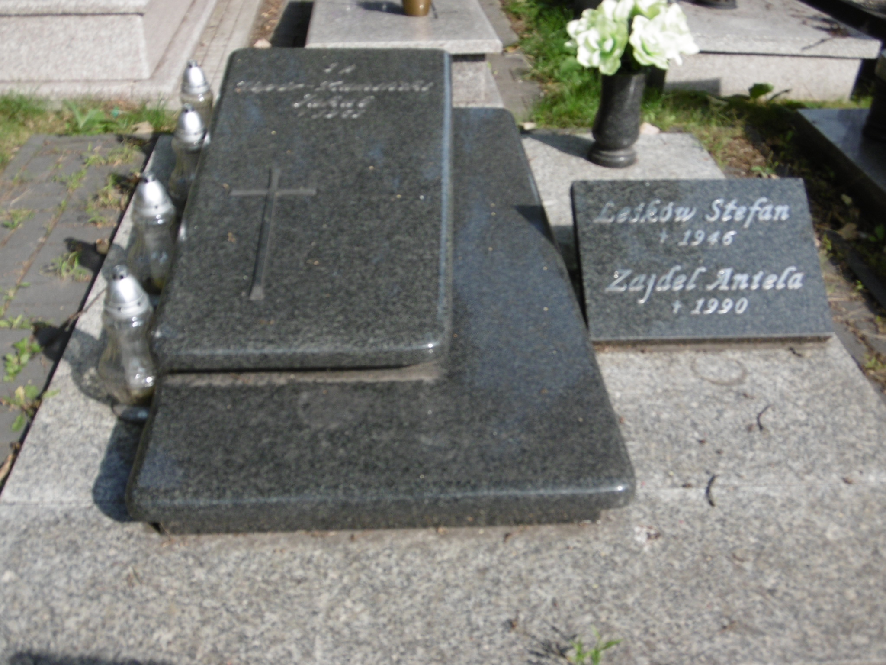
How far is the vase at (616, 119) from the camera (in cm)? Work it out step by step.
Opposite edges: (621, 72), (609, 167)
True size ≈ 29.6 cm
Size in pixels = √((621 - 609)² + (167 - 72)²) = 96 px
Focal length ≈ 970 px
Distance from the camera = focal length × true size / size in pixels = 970 × 29.6 / 96 = 299.1 cm
